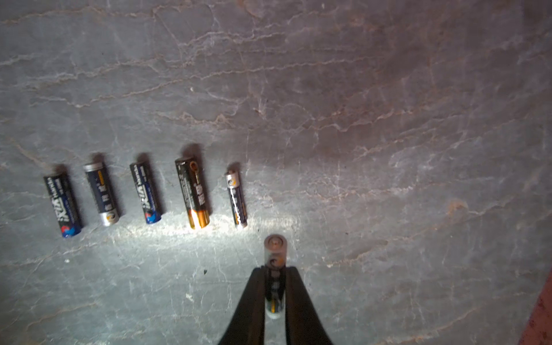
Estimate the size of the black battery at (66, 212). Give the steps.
True size ≈ 4.2 cm
Edges: (55, 175), (74, 235)
Size in the image = √((74 - 55)² + (235 - 175)²) = 63 px
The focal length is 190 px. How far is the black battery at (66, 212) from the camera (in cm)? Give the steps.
Distance from the camera = focal length × true size / size in the image = 190 × 4.2 / 63 = 12.7 cm
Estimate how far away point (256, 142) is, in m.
0.144
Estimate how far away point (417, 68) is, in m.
0.143
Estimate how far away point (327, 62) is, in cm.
13.6
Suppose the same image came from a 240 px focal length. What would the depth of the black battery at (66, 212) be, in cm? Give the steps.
Distance from the camera = focal length × true size / size in the image = 240 × 4.2 / 63 = 16.0 cm
